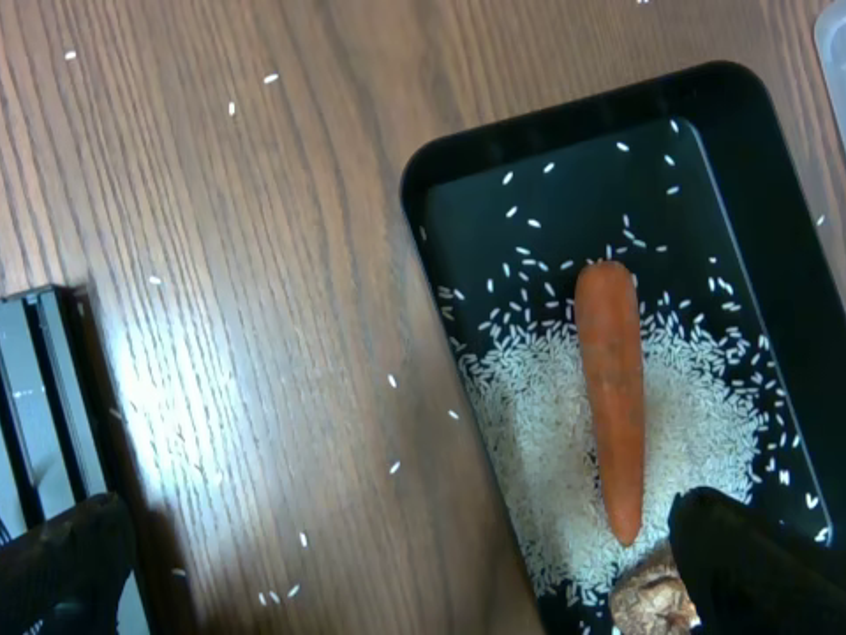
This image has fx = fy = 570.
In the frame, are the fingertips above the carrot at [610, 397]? no
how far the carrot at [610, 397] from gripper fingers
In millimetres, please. 190 millimetres
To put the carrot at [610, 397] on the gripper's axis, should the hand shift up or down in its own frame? down
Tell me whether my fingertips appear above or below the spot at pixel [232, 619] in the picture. above
